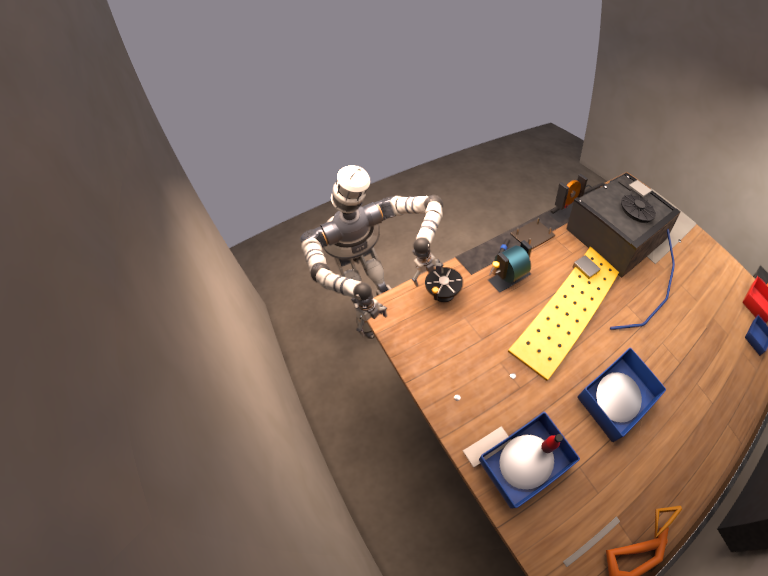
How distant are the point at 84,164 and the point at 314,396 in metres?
1.97

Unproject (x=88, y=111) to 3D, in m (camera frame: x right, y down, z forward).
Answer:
(-0.899, -0.537, 0.668)

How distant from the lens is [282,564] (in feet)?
2.25

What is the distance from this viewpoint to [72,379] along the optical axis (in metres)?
0.38

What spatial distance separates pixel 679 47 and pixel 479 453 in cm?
347.2

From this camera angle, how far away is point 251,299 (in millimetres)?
2305

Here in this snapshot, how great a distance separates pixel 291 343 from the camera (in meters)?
2.54

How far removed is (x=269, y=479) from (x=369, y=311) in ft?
2.39

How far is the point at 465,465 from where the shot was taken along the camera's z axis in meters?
1.15

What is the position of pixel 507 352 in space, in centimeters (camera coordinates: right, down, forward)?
(53.7, 28.1, 141.0)

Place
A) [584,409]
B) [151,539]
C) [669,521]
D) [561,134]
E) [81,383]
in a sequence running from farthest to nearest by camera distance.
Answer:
[561,134] → [584,409] → [669,521] → [81,383] → [151,539]

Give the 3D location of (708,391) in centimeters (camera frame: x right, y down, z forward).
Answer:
(154.1, 49.1, 105.6)

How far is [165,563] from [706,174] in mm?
3975

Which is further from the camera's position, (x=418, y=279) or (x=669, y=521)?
(x=418, y=279)

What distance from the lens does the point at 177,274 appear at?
3.566 feet

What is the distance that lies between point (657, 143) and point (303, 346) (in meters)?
3.77

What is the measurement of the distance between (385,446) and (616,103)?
149.15 inches

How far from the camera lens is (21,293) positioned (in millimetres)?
315

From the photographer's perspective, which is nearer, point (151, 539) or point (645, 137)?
point (151, 539)

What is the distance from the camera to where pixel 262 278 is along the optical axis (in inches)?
118.91

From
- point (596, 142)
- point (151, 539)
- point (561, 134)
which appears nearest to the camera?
point (151, 539)

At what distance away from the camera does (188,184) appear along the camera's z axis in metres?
1.75
